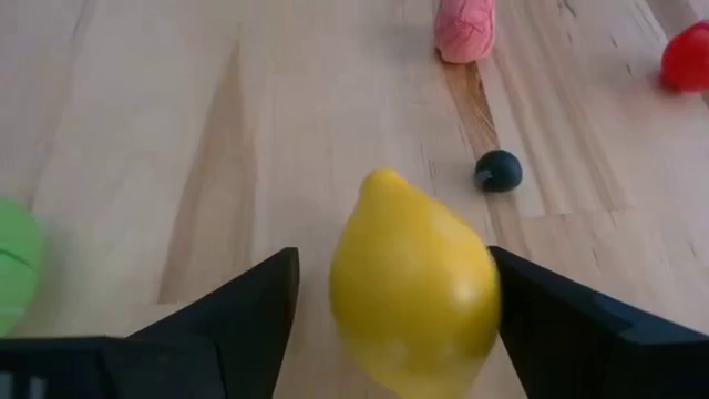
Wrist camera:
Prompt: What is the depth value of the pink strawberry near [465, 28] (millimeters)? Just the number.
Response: 140

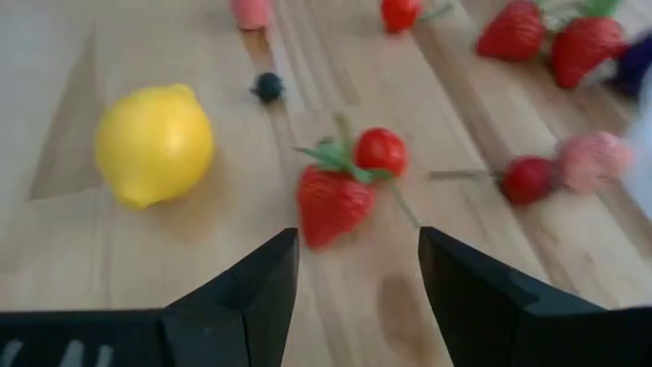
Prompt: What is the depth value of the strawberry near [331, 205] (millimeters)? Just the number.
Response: 127

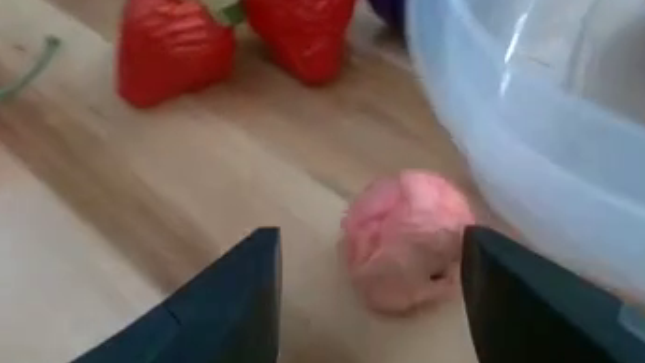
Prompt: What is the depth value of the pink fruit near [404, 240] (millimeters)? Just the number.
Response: 115

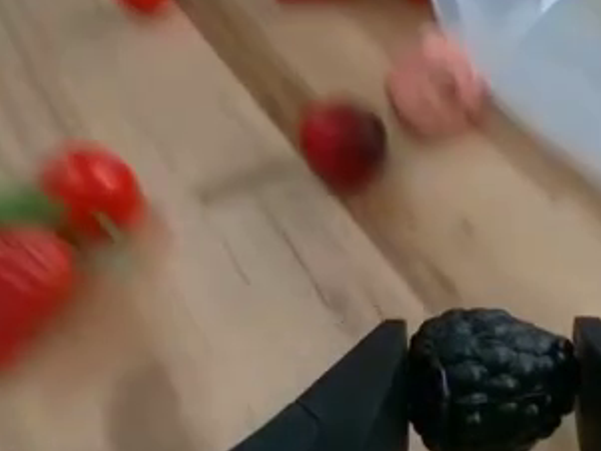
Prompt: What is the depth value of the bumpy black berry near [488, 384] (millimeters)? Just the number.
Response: 86

